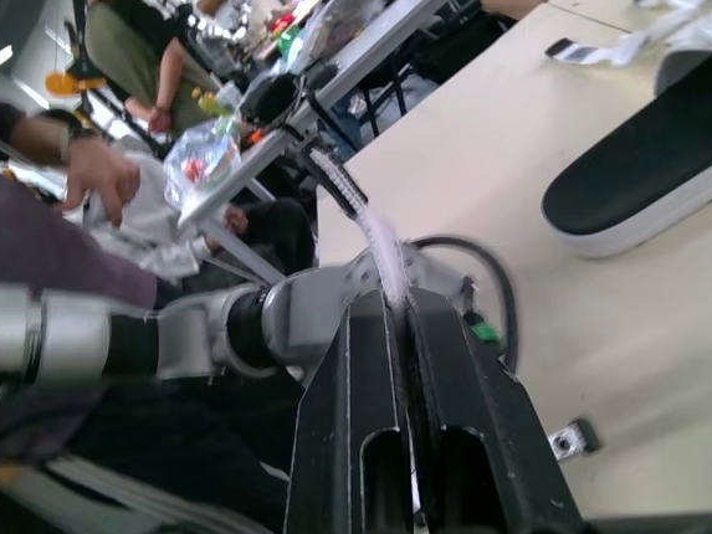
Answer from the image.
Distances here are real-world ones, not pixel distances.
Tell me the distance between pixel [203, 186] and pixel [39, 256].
Measured point to point, pixel [203, 186] and pixel [39, 256] are 70.3 centimetres apart.
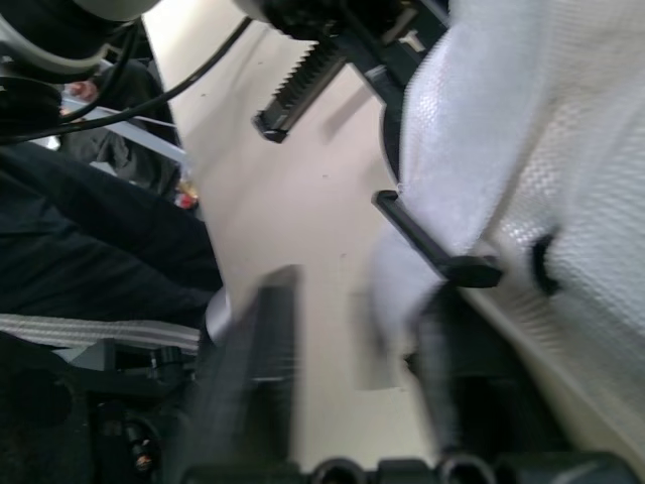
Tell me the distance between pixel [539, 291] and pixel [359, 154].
Measured point to point, pixel [539, 291] and pixel [359, 154] are 11.7 centimetres apart.
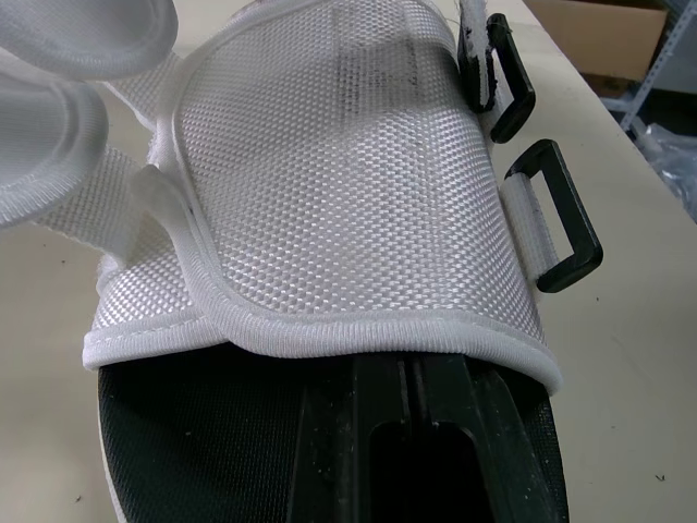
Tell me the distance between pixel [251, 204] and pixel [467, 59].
Measured point to point, pixel [251, 204] and pixel [467, 59] are 7.2 centimetres apart.
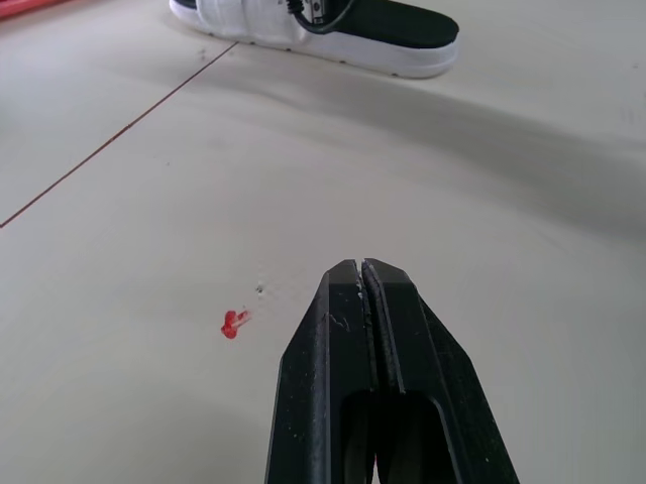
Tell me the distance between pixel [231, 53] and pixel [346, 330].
Measured point to point, pixel [231, 53] and pixel [346, 330] are 31.2 centimetres apart.
